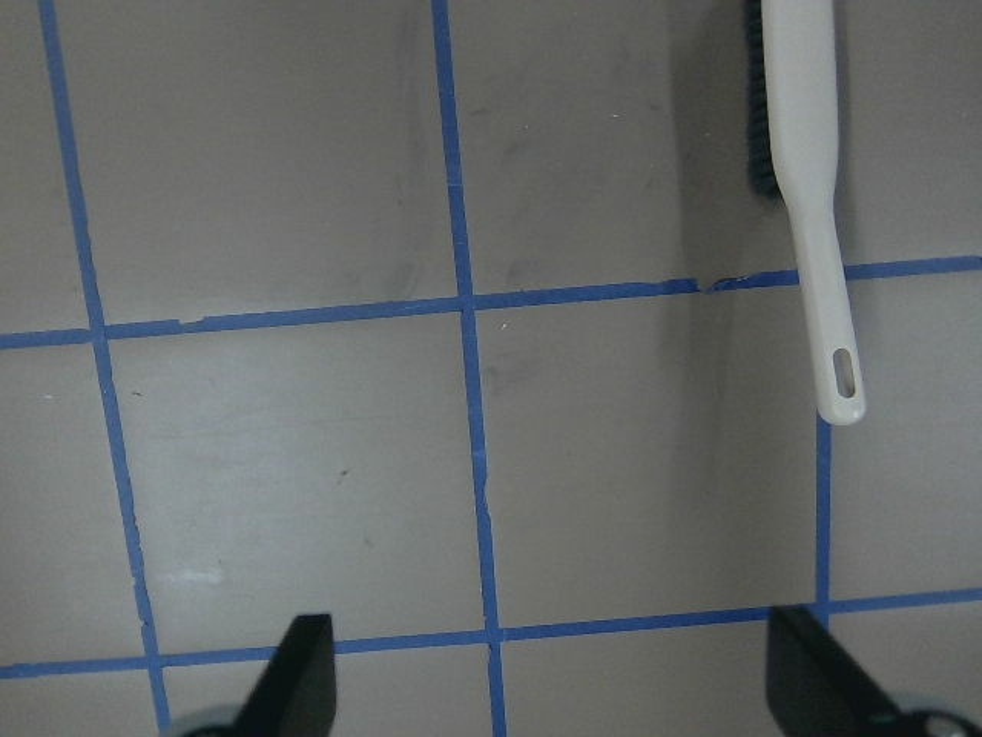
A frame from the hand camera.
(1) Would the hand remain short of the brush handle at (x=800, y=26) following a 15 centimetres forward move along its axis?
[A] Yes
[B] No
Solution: [A] Yes
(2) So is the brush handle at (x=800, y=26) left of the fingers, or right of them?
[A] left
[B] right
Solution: [B] right
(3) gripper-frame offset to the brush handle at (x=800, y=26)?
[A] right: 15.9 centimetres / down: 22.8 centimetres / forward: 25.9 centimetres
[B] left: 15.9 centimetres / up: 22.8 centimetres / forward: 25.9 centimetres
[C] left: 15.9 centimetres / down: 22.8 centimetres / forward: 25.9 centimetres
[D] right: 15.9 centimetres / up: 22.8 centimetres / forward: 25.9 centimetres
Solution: [D] right: 15.9 centimetres / up: 22.8 centimetres / forward: 25.9 centimetres
